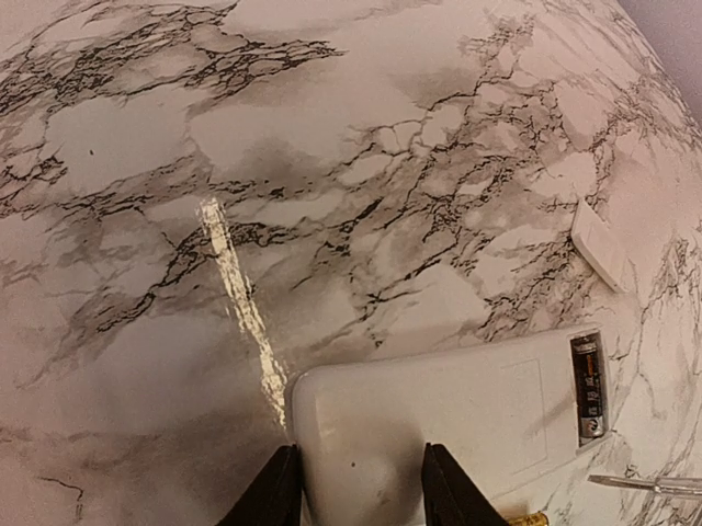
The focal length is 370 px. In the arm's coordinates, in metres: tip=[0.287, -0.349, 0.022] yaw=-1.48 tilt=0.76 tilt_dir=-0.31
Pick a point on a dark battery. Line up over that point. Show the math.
Dark battery: pixel (586, 347)
Going straight down, the gripper lands at: (361, 462)
Error right in the picture: about 0.101 m
Error up in the picture: about 0.029 m
Picture right, in the arm's axes = (cos(yaw), sin(yaw)) = (cos(-1.48), sin(-1.48)) = (0.091, -0.996)
Picture up, in the arm's axes = (-sin(yaw), cos(yaw)) = (0.996, 0.091)
Move = error right * picture right + error up * picture up = 0.101 * (0.091, -0.996) + 0.029 * (0.996, 0.091) = (0.038, -0.098) m
Target = tip + move = (0.287, -0.349) + (0.038, -0.098) = (0.325, -0.447) m
Length of the move = sqrt(0.038^2 + (-0.098)^2) = 0.105 m
Already lined up (within 0.02 m)? 0.105 >= 0.02, so no
